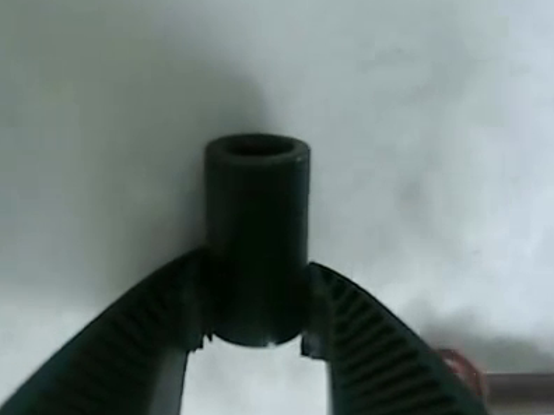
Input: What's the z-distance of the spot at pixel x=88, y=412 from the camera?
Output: 3.5 in.
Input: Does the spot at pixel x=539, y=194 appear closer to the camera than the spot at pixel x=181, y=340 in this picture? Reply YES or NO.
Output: NO.
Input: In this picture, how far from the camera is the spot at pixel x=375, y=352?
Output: 3.9 in.
